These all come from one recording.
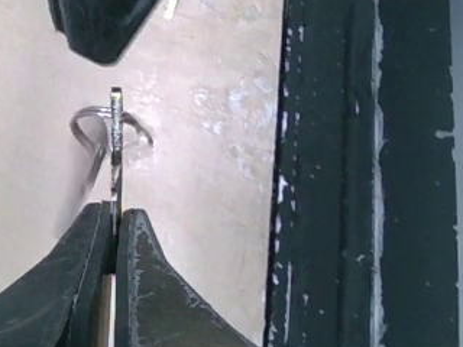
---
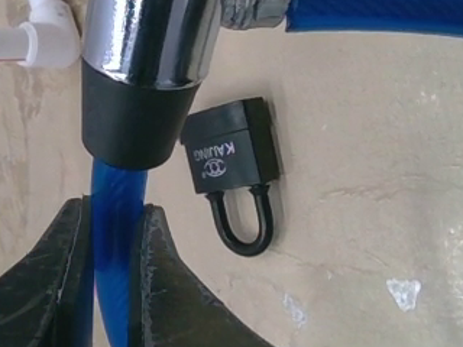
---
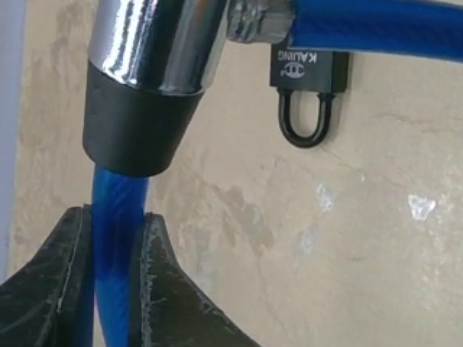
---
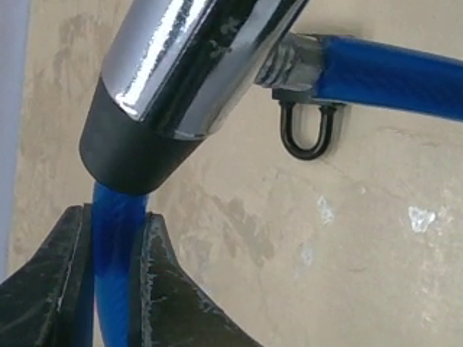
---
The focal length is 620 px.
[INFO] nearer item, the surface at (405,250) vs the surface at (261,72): the surface at (261,72)
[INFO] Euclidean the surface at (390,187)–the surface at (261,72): 32cm
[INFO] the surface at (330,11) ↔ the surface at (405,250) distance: 17cm
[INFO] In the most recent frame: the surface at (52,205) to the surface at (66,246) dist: 63cm
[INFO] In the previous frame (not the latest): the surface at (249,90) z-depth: 49cm
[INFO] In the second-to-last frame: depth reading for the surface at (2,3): 74cm
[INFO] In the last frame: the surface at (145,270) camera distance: 10cm
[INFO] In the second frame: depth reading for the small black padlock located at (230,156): 35cm
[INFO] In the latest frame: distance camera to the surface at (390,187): 42cm
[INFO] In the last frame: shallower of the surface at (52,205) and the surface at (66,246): the surface at (66,246)
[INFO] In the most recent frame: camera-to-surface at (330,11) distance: 44cm
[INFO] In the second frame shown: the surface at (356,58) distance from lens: 32cm
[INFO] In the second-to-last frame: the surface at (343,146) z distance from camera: 43cm
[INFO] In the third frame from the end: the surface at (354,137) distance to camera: 33cm
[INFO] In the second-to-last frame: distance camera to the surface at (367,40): 12cm
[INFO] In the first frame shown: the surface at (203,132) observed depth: 43cm
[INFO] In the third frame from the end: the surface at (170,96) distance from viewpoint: 11cm
